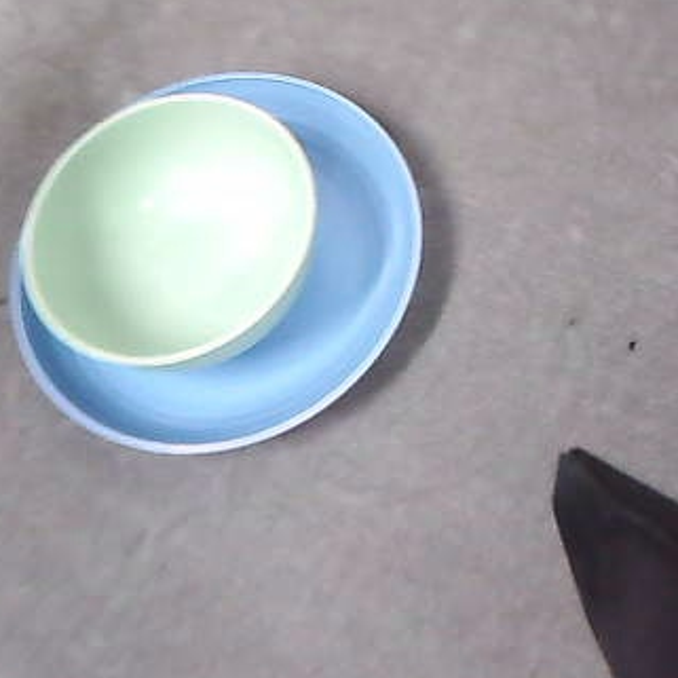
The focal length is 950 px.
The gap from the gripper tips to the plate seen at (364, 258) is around 32 cm.
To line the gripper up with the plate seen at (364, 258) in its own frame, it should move 7 cm right and 9 cm down.
